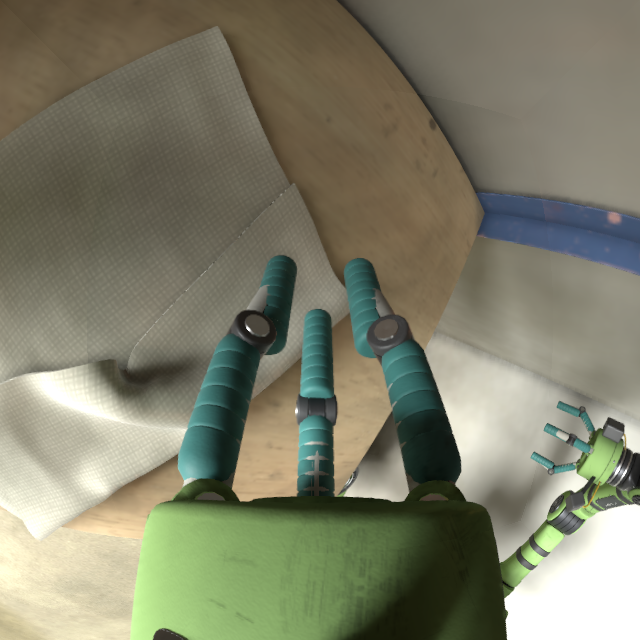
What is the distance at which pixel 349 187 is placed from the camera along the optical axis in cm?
18.6

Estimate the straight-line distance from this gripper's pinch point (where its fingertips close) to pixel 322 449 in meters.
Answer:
0.062

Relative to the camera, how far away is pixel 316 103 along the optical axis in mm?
152

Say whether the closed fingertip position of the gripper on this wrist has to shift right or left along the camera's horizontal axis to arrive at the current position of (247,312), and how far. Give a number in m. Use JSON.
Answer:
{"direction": "left", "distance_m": 0.022}

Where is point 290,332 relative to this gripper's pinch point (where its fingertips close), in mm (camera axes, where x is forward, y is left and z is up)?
(49, 18, -15)

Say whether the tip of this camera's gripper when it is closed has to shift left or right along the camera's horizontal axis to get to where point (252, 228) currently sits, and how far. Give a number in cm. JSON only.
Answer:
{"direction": "left", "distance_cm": 3.7}

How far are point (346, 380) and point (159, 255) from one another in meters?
0.171

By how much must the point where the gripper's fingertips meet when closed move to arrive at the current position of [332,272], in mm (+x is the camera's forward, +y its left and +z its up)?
(65, -8, 24)

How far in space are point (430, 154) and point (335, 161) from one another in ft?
0.357

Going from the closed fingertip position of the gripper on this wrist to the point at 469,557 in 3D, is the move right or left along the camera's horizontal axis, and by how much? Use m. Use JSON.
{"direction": "right", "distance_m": 0.023}

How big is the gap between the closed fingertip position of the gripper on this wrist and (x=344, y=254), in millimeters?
82

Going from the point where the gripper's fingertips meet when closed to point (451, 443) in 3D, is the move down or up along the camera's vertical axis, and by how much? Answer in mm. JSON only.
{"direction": "down", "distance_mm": 36}

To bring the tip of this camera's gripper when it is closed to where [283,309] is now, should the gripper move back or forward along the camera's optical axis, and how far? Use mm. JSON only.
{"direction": "back", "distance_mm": 28}

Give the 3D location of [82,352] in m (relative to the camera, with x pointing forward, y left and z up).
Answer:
(0.119, 0.124, -0.017)

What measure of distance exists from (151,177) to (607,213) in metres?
0.352

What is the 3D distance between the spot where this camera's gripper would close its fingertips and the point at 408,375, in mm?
64

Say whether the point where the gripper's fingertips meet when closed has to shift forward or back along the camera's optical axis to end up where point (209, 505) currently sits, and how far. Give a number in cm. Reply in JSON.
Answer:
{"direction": "back", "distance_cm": 9.4}

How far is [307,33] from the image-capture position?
128 mm

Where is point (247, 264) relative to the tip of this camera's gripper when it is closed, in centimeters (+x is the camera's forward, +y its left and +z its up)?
(3.1, 4.0, 2.3)

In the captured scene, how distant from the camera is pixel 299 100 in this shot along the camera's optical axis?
0.477 feet
